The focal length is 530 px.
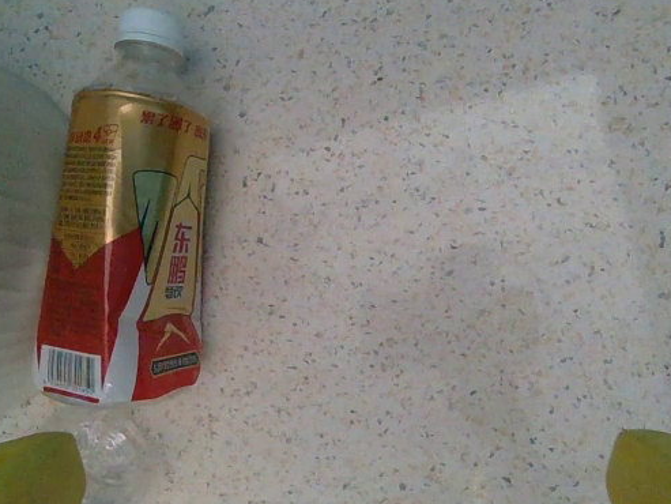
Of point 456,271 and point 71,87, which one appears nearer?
point 456,271

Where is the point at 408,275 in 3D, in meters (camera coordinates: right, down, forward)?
(0.036, 0.012, 0.263)

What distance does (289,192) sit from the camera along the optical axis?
277mm

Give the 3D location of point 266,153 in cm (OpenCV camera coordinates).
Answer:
(-3.6, -5.2, 28.0)

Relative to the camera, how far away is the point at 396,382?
263 millimetres

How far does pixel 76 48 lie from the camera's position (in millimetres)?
307

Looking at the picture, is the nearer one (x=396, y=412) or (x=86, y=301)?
(x=86, y=301)

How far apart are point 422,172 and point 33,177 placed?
18.4cm

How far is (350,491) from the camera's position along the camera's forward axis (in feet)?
0.878

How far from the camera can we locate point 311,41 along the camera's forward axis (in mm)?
276

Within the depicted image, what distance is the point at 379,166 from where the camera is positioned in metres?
0.267

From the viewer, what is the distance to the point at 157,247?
0.771 feet

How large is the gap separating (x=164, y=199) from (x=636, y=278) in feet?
0.707

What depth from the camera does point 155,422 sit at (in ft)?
0.960

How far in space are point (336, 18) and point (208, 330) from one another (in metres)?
0.176

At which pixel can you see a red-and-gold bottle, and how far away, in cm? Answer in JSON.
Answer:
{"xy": [129, 255], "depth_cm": 22.7}

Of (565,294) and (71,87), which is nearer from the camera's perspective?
(565,294)

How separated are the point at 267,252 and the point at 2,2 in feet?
0.744
